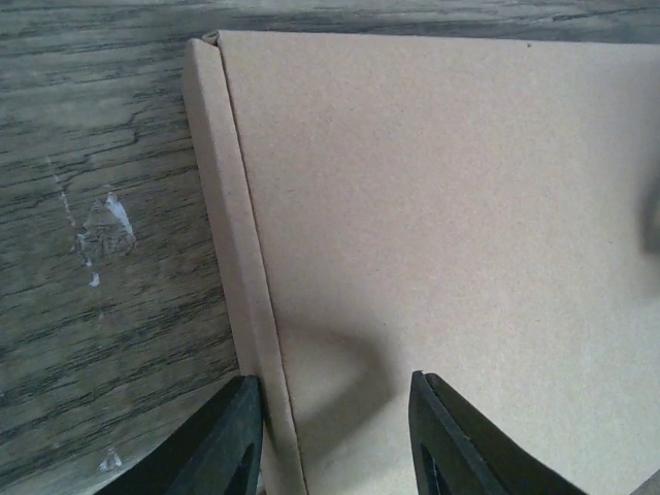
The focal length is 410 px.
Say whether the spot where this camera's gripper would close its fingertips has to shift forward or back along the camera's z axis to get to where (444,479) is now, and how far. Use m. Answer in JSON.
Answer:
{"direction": "back", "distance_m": 0.025}

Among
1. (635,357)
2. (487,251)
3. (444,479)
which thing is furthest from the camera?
(635,357)

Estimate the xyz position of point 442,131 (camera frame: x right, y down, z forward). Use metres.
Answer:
(0.030, -0.033, 0.113)

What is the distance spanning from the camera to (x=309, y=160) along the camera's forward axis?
9.5 centimetres

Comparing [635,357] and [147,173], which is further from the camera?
[635,357]

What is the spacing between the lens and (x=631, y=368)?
14.6 centimetres

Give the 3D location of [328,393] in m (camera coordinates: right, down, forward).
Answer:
(-0.001, 0.033, 0.094)

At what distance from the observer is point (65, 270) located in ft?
0.323

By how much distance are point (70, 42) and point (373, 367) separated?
109 millimetres

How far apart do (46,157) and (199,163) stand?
35 millimetres

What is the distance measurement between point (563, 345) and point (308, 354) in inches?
3.48

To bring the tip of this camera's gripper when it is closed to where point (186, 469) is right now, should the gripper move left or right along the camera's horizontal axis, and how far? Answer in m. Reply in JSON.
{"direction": "left", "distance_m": 0.021}

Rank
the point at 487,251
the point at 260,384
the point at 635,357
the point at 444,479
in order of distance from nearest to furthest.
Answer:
the point at 444,479 → the point at 260,384 → the point at 487,251 → the point at 635,357

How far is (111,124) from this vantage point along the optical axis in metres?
0.102

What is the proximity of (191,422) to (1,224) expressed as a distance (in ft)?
0.224

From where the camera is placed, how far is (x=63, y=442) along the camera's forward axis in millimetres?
99

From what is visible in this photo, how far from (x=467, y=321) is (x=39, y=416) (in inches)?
4.39

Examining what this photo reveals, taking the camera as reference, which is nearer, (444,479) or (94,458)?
(444,479)

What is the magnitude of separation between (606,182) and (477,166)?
6.1cm

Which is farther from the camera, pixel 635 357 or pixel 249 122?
pixel 635 357

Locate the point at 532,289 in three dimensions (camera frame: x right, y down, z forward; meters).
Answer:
(0.061, 0.012, 0.124)

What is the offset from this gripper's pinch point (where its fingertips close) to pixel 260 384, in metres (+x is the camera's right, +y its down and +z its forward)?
(-0.017, -0.005, -0.004)

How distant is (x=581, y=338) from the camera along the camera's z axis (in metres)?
0.133

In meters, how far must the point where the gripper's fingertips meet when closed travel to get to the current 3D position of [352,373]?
0.007

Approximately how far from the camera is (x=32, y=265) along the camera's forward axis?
95 mm

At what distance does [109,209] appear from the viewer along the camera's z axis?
0.336 ft

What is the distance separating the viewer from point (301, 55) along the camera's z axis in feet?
0.314
